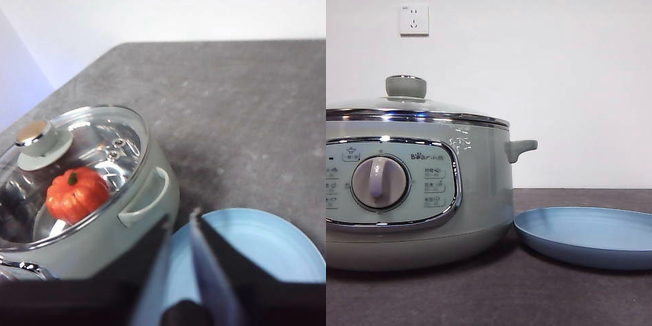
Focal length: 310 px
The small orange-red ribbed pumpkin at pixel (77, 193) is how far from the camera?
The distance from the camera to the small orange-red ribbed pumpkin at pixel (77, 193) is 40.2 cm.

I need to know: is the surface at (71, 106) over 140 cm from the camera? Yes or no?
No

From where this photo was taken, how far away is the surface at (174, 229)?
The photo places the surface at (174, 229) at a depth of 43.1 cm.

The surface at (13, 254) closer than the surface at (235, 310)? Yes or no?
No

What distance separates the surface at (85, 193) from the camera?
Looking through the camera, the surface at (85, 193) is about 40.2 cm away.

